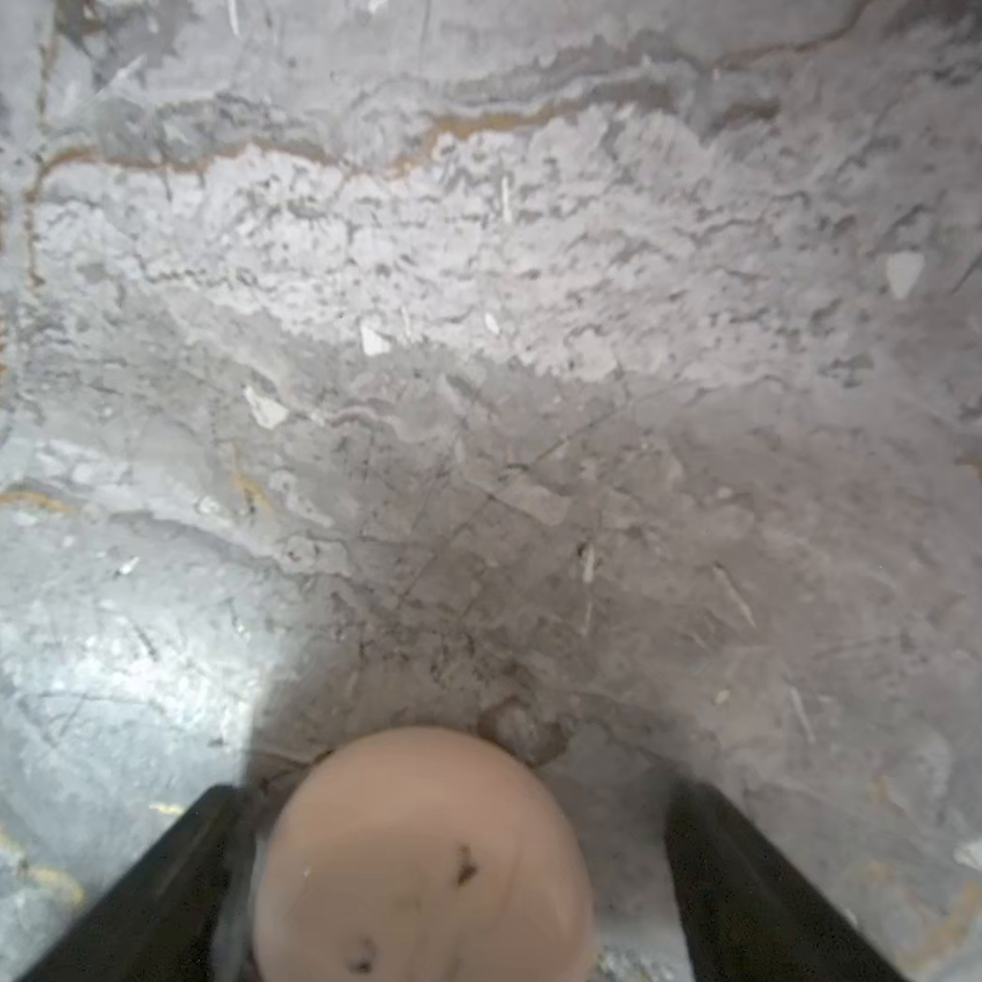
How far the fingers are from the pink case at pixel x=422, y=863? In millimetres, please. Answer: Close to 22mm.
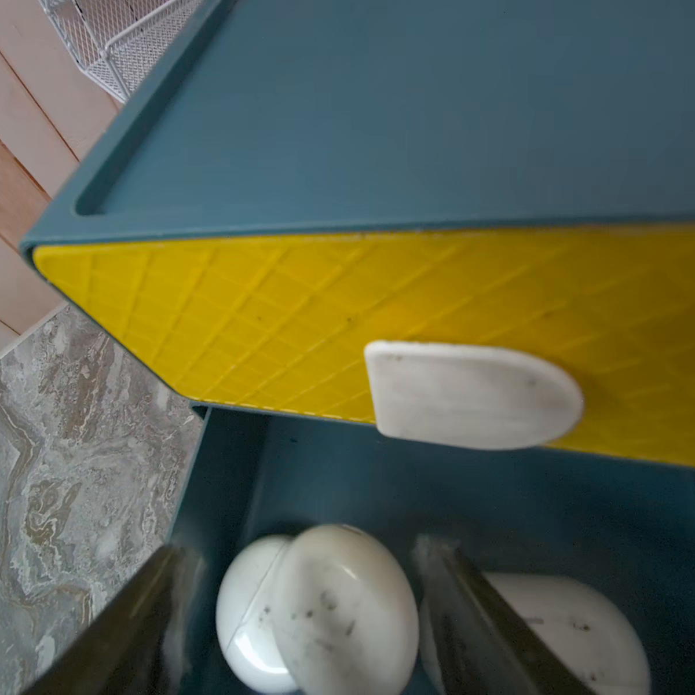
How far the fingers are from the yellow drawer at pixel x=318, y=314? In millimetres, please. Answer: Close to 59mm.
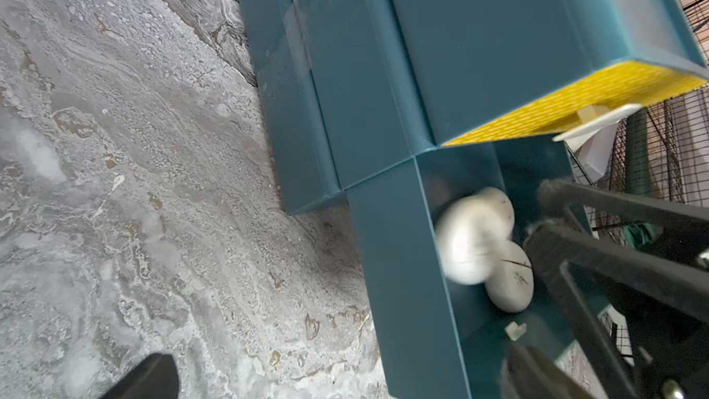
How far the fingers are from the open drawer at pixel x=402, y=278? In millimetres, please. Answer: Close to 92mm.
